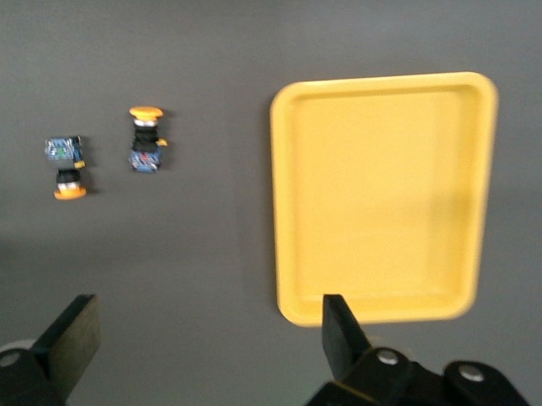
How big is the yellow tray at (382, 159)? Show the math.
Real size ≈ 26.9 cm
Edges: (274, 203), (486, 195)
Apparent size = sqrt((486 - 274)^2 + (203 - 195)^2) = 212 px
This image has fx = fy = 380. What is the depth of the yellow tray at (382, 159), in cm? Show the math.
Depth = focal length * real size / apparent size = 380 * 26.9 / 212 = 48.2 cm
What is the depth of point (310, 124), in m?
0.485
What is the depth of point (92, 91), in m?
0.487
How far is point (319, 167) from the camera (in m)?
0.501
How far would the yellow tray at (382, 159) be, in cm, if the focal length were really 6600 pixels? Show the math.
Depth = focal length * real size / apparent size = 6600 * 26.9 / 212 = 837.5 cm
